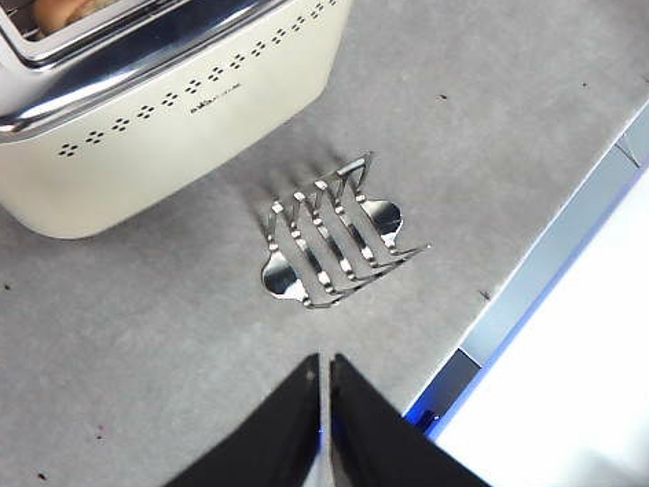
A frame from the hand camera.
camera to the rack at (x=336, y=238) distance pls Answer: 17.9 inches
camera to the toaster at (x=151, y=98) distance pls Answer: 11.5 inches
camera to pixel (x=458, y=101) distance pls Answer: 19.7 inches
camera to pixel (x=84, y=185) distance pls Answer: 13.0 inches
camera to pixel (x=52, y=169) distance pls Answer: 11.8 inches
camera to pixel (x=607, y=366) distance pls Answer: 18.1 inches
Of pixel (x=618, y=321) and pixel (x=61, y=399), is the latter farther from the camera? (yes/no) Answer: No
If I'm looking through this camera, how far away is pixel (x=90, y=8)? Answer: 10.6 inches
